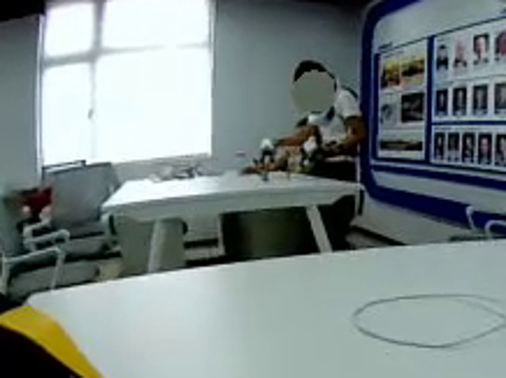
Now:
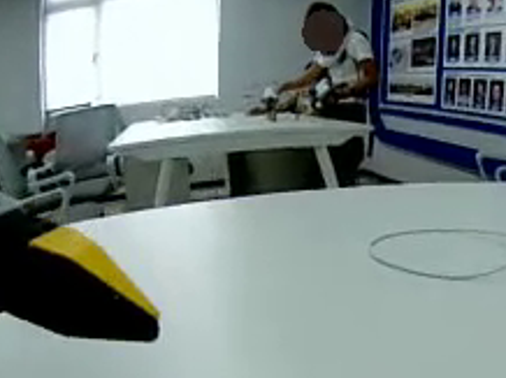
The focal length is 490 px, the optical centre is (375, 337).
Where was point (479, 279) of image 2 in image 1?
[461, 344]
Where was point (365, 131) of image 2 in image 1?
[355, 189]
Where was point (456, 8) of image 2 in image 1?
[443, 61]
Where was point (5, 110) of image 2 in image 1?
[2, 164]
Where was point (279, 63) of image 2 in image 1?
[272, 120]
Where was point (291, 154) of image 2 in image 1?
[282, 214]
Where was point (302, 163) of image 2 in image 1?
[294, 222]
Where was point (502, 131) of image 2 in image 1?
[491, 184]
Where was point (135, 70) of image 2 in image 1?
[130, 127]
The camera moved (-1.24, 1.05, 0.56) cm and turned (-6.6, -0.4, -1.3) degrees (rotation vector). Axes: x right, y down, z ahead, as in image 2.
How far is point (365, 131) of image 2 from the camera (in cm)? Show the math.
Match in image 1: (355, 189)
Lens distortion: too large to triangulate
Depth by eye ≈ 209.5 cm
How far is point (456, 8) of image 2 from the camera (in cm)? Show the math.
Match in image 1: (443, 61)
Lens distortion: too large to triangulate
Depth by eye ≈ 298.3 cm
